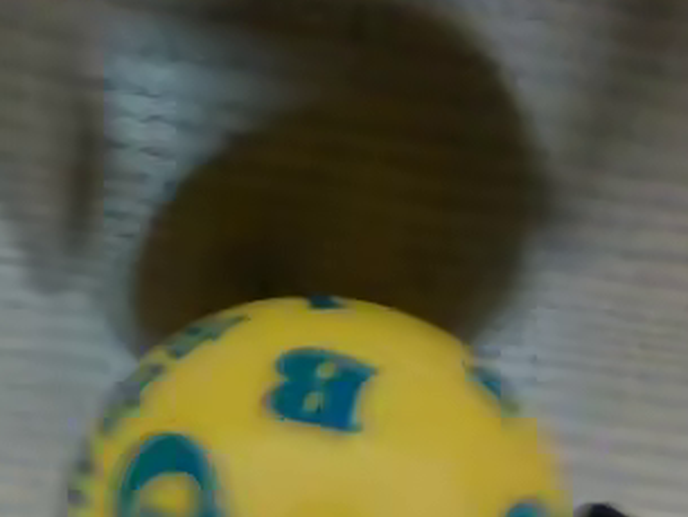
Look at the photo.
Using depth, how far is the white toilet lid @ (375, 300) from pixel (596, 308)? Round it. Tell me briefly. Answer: I can't spot any white toilet lid.
Next, the distance between pixel (506, 129) and pixel (567, 5). No need to be exact. Use a full sentence. Answer: Pixel (567, 5) lies at a distance from pixel (506, 129) of about 17 millimeters.
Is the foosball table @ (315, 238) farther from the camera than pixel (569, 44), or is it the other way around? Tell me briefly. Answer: There isn't a foosball table in this view.
How far does the camera sit from pixel (490, 68)? No need to be exact. Use a full sentence. Answer: From where the picture was taken, pixel (490, 68) is about 96 millimeters away.
